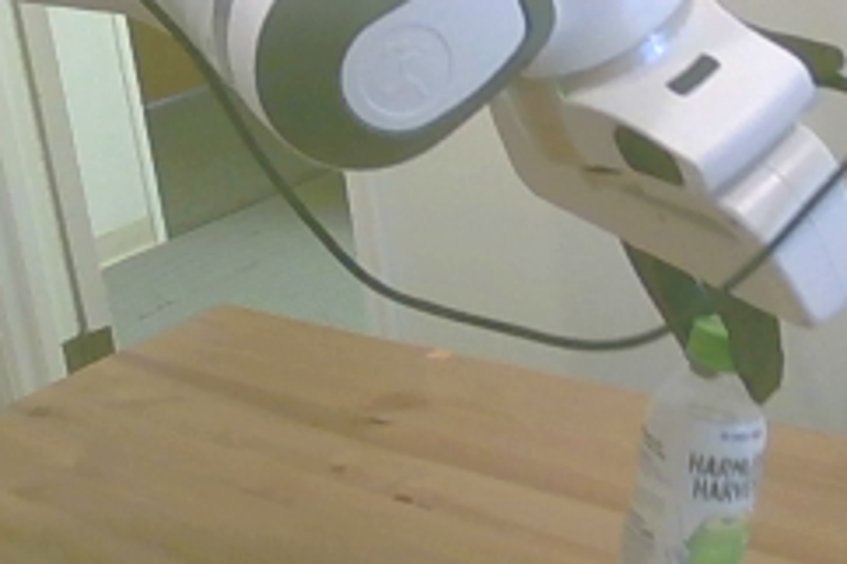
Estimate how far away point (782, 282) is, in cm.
51.9
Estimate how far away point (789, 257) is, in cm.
51.1
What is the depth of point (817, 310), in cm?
52.3
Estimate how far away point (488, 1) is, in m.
0.47
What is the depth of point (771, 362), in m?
0.64
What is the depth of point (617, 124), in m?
0.52
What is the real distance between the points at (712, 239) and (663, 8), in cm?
9.8
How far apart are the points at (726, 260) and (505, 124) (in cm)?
13.9
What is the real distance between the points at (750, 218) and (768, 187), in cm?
1.4
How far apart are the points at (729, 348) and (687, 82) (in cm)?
16.5
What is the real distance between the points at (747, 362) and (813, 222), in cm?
13.0
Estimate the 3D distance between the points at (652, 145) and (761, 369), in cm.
17.6
